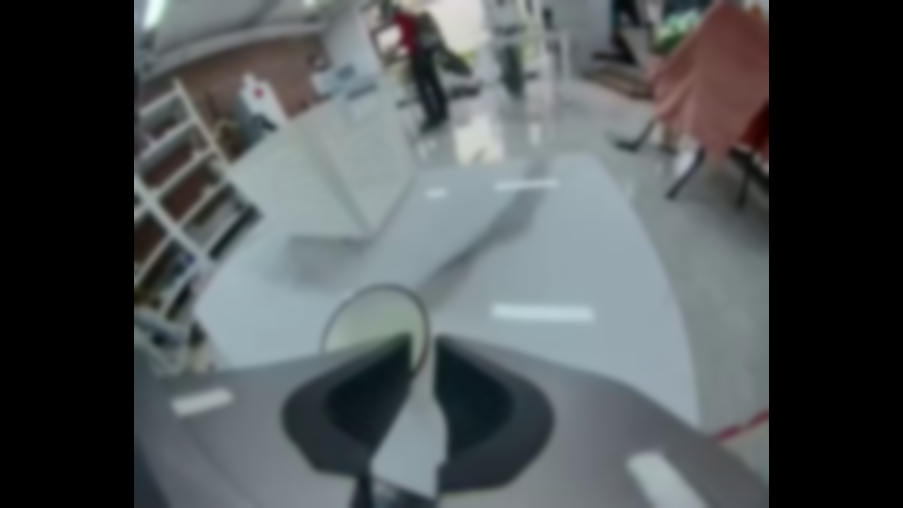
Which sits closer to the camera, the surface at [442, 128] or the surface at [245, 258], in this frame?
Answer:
The surface at [245, 258]
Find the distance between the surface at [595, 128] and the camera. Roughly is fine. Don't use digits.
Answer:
One hundred thirty-two centimetres
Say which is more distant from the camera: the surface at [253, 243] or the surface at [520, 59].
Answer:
The surface at [520, 59]
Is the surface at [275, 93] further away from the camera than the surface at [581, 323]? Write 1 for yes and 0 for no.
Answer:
1
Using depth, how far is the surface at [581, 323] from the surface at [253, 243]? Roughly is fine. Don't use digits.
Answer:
Seventy-eight centimetres
